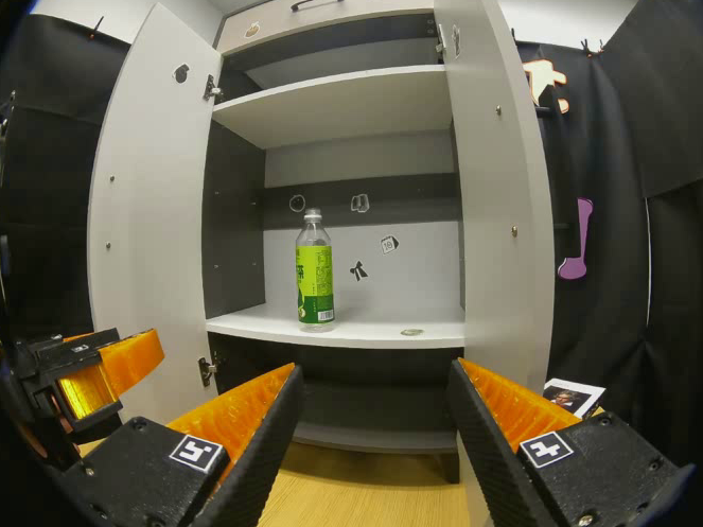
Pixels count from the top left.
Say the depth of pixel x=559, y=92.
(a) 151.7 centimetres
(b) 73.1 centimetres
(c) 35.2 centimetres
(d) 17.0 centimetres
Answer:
(b)
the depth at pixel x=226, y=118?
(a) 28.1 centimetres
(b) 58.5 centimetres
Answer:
(b)
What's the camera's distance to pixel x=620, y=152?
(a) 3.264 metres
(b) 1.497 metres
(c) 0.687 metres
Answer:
(c)
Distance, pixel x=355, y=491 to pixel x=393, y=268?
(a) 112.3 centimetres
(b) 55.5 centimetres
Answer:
(b)
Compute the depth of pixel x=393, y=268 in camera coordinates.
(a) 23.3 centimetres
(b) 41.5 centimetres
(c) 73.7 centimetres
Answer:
(c)
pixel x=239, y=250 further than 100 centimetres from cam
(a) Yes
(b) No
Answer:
(b)
